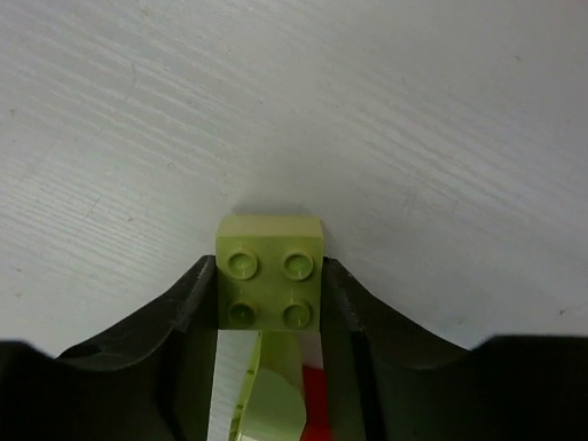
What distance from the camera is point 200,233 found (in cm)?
15.3

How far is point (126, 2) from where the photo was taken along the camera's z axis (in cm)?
13.2

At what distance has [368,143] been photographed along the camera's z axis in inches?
5.77

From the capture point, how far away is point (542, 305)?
16.5 cm

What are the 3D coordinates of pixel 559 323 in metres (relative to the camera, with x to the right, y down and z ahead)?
(0.095, 0.037, 0.167)

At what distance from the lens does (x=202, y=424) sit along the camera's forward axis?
0.362ft

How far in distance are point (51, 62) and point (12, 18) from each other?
1.7 centimetres

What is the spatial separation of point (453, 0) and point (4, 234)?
16.5 cm

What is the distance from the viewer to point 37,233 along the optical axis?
151 mm

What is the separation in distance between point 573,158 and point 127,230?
5.90 inches

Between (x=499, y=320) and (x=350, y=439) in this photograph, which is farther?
(x=499, y=320)

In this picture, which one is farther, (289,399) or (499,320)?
(499,320)

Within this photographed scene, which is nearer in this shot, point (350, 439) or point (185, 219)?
point (350, 439)

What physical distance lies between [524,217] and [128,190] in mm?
133

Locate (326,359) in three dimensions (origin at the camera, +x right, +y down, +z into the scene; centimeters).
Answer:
(0.9, 3.8, 12.6)

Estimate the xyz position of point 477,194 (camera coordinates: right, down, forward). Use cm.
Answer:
(6.1, -0.9, 15.3)

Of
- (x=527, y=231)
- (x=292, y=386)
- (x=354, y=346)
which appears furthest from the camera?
(x=527, y=231)

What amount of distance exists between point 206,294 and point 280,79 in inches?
2.75

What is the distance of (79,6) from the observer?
5.16 inches

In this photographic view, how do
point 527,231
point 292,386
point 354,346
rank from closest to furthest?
point 354,346 < point 292,386 < point 527,231

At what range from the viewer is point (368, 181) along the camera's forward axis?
0.150m

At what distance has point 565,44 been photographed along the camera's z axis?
140 millimetres

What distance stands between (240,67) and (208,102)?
15 millimetres
